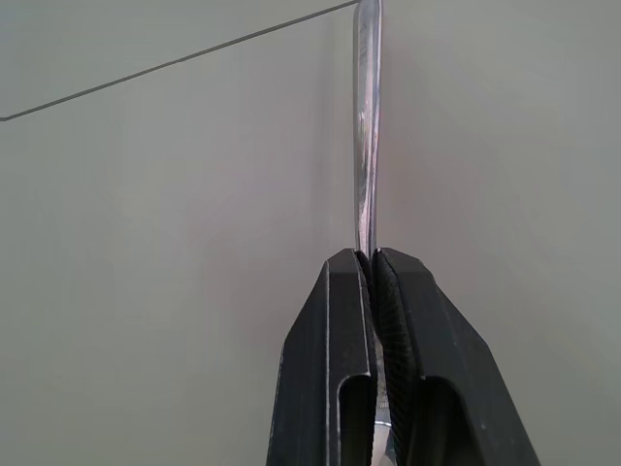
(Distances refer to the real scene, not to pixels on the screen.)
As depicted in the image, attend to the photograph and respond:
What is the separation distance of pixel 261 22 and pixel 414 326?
0.152 meters

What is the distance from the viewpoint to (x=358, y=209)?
115 mm

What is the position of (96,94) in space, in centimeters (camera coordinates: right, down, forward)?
(-8.8, -5.9, 16.1)

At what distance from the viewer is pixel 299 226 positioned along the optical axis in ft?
0.398

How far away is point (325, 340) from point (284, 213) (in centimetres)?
6.6

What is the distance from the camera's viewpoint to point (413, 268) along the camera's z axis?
7.9 cm

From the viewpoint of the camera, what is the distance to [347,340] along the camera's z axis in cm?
6.4

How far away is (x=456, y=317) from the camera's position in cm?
6.7

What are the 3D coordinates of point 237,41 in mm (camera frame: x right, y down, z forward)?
(-29, -83, 164)

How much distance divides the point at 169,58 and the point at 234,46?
0.095 feet

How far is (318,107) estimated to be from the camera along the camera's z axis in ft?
0.453

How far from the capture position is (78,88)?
163mm

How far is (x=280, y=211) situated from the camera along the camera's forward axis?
0.126 meters

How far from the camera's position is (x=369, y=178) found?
0.388 feet

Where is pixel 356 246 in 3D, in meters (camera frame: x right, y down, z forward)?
(0.015, 0.004, 0.111)
